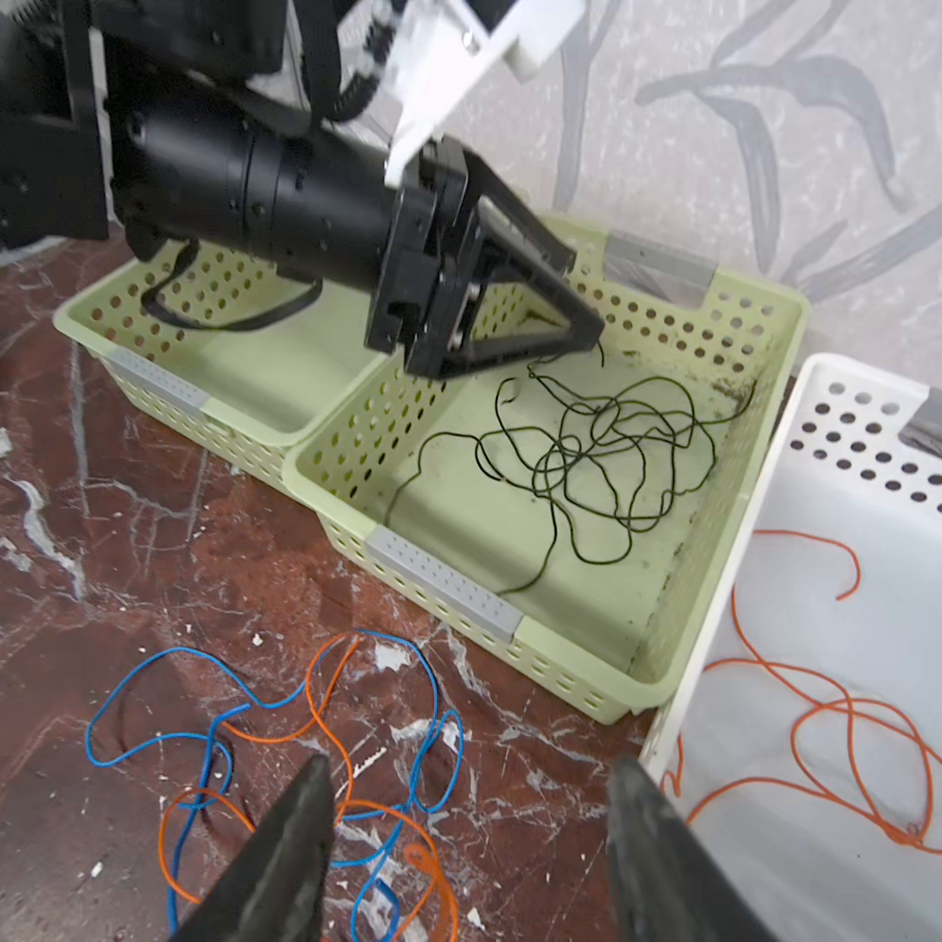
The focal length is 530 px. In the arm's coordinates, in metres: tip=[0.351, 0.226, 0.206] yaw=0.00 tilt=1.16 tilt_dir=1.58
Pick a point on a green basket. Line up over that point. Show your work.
Green basket: at (601, 629)
Spot straight below the gripper: (471, 879)
Gap right in the picture ≈ 0.074 m
Gap up in the picture ≈ 0.110 m
Picture right, in the arm's axes = (cos(yaw), sin(yaw)) = (cos(0.00), sin(0.00)) = (1.000, 0.000)
Picture up, in the arm's axes = (-sin(yaw), cos(yaw)) = (0.000, 1.000)
Move = gap right × picture right + gap up × picture up = 0.074 × (1.000, 0.000) + 0.110 × (0.000, 1.000) = (0.074, 0.110) m
Target = tip + move = (0.351, 0.226) + (0.074, 0.110) = (0.425, 0.336) m
Length of the move = √(0.074² + 0.110²) = 0.133 m
Lined up before moving (within 0.02 m)? 0.133 ≥ 0.02, so no
